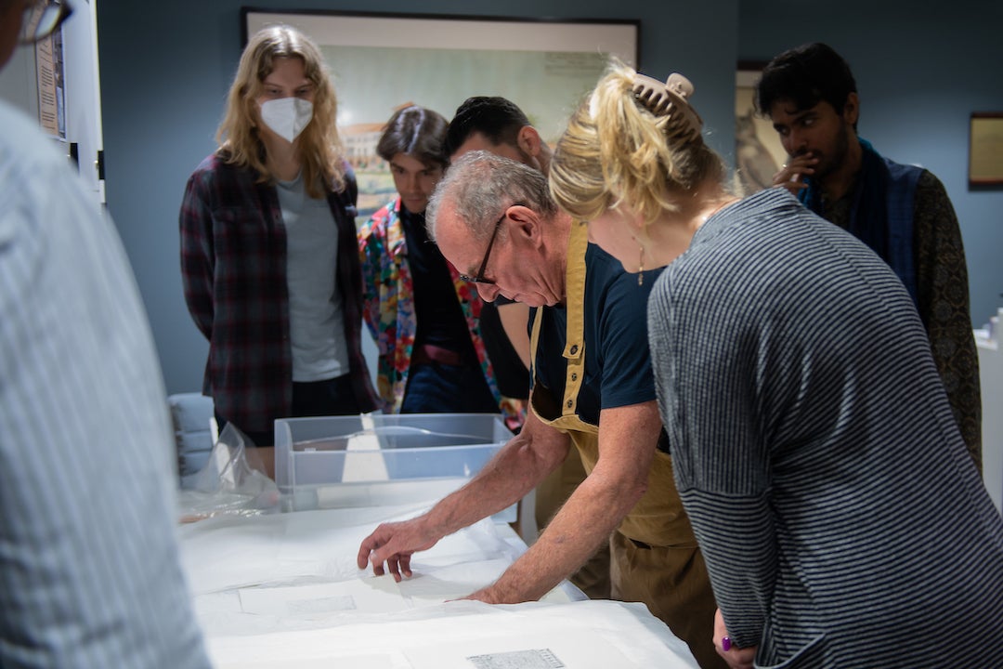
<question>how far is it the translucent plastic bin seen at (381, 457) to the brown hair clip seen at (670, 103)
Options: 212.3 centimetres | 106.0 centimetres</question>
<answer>106.0 centimetres</answer>
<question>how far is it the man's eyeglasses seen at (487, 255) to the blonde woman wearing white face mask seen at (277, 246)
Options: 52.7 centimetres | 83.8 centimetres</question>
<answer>83.8 centimetres</answer>
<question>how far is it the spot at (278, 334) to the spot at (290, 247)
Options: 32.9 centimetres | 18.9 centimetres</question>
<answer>18.9 centimetres</answer>
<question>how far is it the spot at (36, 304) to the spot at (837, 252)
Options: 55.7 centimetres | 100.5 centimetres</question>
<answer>100.5 centimetres</answer>
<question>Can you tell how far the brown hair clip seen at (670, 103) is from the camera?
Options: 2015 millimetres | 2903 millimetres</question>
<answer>2015 millimetres</answer>
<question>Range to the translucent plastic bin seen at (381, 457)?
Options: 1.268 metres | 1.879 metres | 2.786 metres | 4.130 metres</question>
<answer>2.786 metres</answer>
